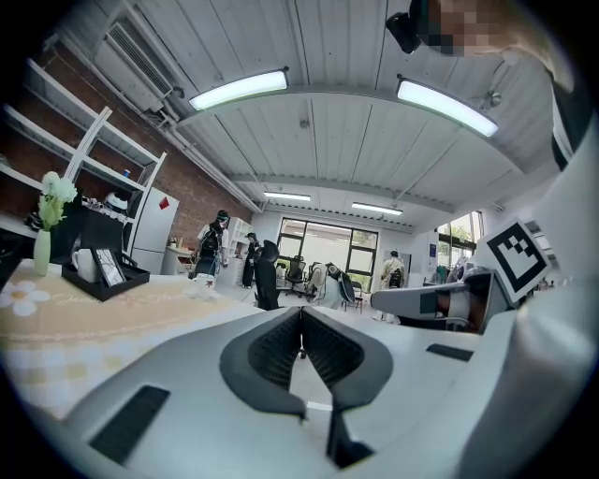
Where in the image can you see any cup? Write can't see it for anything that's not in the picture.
202,280
